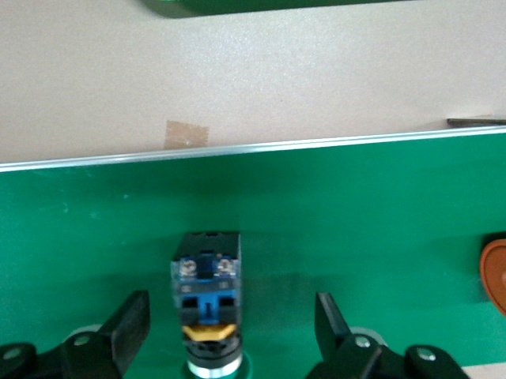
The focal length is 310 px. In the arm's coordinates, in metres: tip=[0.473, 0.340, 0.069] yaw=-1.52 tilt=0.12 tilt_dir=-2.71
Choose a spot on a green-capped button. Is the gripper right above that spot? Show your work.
Green-capped button: pixel (206, 304)
Going straight down, the gripper lands at: (234, 302)
Error right in the image: about -0.011 m
Error up in the image: about 0.017 m
Image right, in the arm's axes = (cos(yaw), sin(yaw)) = (cos(-1.52), sin(-1.52)) = (0.051, -0.999)
Image up, in the arm's axes = (-sin(yaw), cos(yaw)) = (0.999, 0.051)
Move = error right * image right + error up * image up = -0.011 * (0.051, -0.999) + 0.017 * (0.999, 0.051) = (0.016, 0.012) m
Target = tip + move = (0.473, 0.340) + (0.016, 0.012) = (0.489, 0.352) m
Distance to move = sqrt(0.016^2 + 0.012^2) = 0.02000 m
Lined up (within 0.02 m)? 0.02000 >= 0.02, so no
